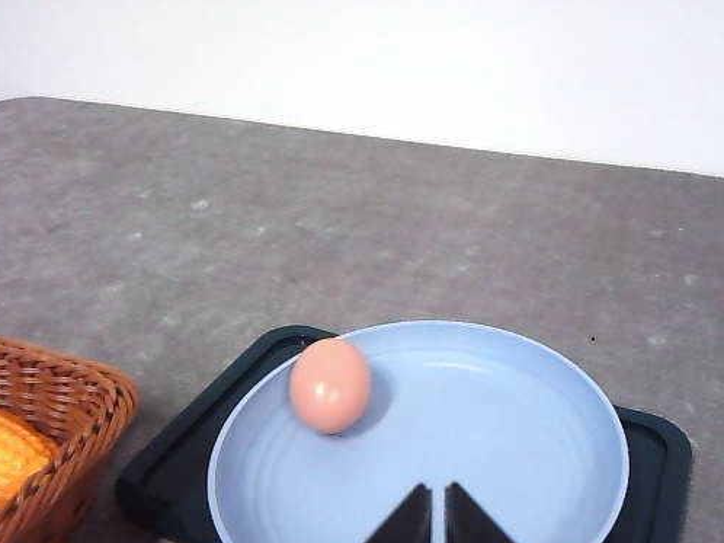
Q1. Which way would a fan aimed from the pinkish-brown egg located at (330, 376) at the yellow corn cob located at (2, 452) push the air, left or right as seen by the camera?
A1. left

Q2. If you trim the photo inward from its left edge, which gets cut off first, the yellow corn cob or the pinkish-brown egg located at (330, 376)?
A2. the yellow corn cob

